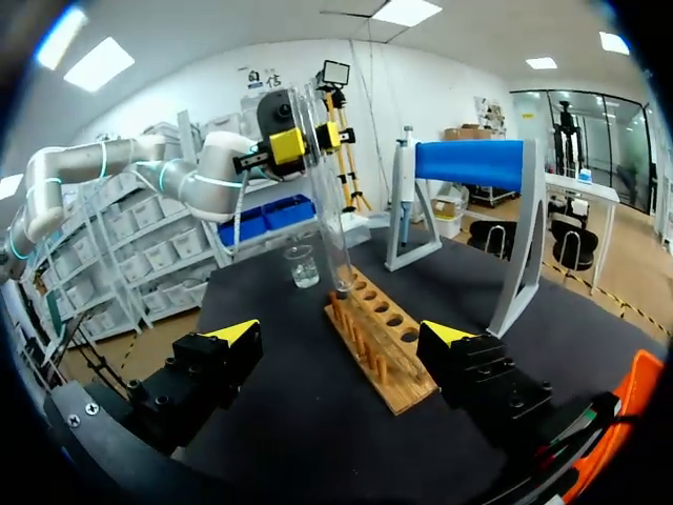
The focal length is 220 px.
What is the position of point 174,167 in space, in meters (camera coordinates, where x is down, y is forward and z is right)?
(-0.179, 0.379, -0.383)

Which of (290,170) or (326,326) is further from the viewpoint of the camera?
(326,326)

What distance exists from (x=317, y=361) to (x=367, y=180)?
100.44 inches

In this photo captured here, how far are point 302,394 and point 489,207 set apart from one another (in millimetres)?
3402

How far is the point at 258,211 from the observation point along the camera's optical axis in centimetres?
212.2

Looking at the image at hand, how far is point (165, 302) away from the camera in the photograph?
166.4cm

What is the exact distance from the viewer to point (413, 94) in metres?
2.51

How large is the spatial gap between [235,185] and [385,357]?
38.2 centimetres

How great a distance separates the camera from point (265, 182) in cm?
166.9

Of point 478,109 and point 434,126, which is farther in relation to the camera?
point 478,109

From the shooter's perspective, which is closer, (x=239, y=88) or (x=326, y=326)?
(x=326, y=326)

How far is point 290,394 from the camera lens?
0.25 meters

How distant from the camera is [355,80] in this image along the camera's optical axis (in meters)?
2.18

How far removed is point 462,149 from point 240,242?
176.0 centimetres

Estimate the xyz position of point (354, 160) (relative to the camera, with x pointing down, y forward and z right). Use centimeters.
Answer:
(-100.9, 249.4, 16.3)

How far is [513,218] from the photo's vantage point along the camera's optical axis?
7.330 ft

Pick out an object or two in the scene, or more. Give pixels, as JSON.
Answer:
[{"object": "beaker", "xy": [302, 266]}]

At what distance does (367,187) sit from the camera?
2667mm
